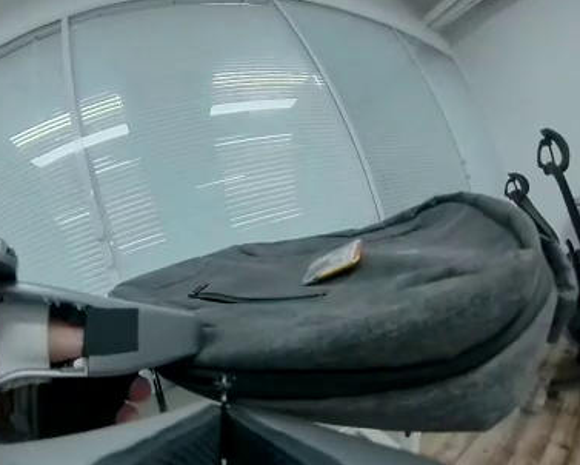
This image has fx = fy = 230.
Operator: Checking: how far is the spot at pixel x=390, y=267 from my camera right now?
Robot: approximately 7.3 inches
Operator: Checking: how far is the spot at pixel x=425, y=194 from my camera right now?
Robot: approximately 51.7 inches
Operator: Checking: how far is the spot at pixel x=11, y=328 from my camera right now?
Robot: approximately 1.6 inches
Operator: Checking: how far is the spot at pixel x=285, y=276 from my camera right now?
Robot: approximately 10.8 inches
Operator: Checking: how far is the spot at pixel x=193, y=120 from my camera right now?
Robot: approximately 32.1 inches
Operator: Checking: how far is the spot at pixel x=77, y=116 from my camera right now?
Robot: approximately 24.5 inches
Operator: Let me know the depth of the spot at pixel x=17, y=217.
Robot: approximately 18.2 inches
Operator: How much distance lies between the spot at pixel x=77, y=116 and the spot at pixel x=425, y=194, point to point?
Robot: approximately 65.3 inches
